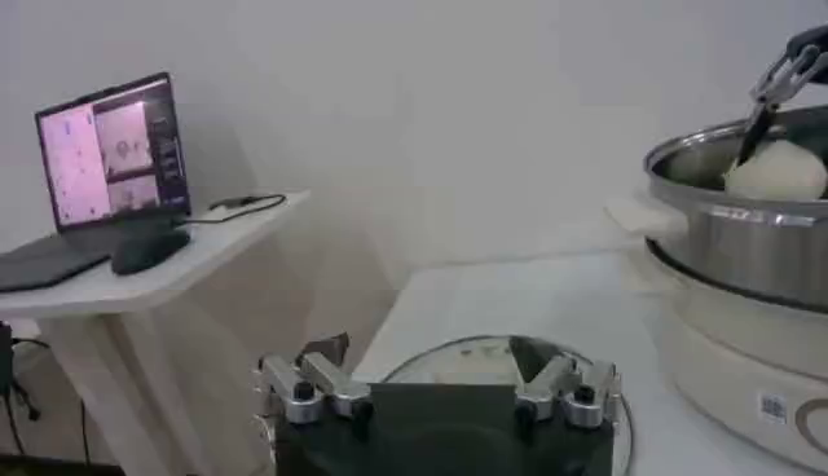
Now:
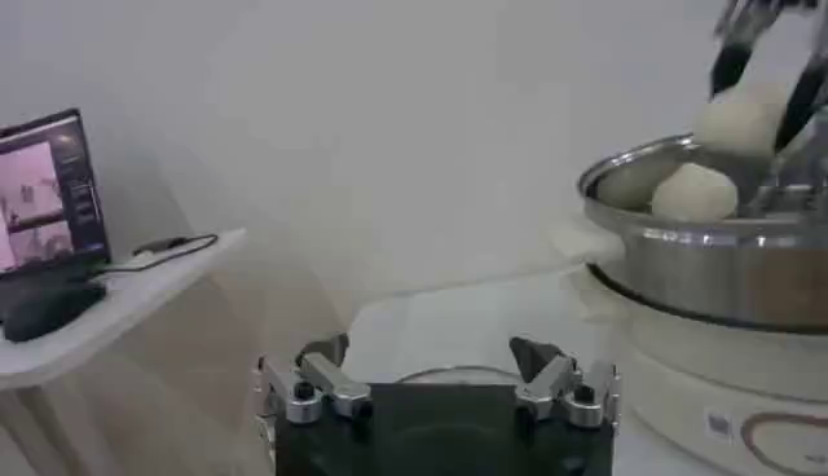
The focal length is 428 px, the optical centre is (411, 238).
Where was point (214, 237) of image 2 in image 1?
[281, 197]
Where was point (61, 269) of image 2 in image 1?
[149, 218]
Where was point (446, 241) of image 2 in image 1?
[502, 215]
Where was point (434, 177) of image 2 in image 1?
[494, 151]
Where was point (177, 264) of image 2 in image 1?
[250, 219]
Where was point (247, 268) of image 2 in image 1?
[309, 229]
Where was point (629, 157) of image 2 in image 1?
[701, 137]
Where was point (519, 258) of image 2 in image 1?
[575, 236]
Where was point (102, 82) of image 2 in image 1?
[188, 47]
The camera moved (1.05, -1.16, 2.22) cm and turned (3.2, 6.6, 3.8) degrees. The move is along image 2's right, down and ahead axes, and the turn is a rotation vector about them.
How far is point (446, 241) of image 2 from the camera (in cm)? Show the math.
Same point in image 1: (502, 215)
Lens distortion: small
With the camera's turn undone = (502, 215) rotated by (-3.2, -6.6, -3.8) degrees = (450, 235)
Parallax in y = 235 - 241 = -6 px, too small to triangulate
Estimated depth ≈ 76.7 cm
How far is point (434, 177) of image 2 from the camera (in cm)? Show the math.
Same point in image 1: (494, 151)
Lens distortion: small
With the camera's turn undone = (494, 151) rotated by (-3.2, -6.6, -3.8) degrees = (438, 173)
Parallax in x = 438 - 434 = 4 px, too small to triangulate
Estimated depth ≈ 73.3 cm
